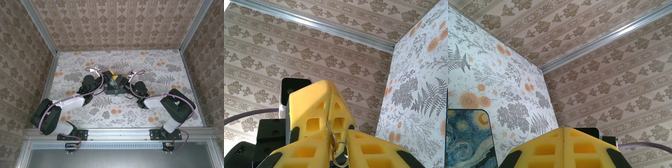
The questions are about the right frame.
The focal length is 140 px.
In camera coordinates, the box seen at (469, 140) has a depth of 0.190 meters.
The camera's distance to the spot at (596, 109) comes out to 0.712 meters.
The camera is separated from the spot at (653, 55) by 0.679 meters.
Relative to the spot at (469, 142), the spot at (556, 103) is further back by 0.610 meters.
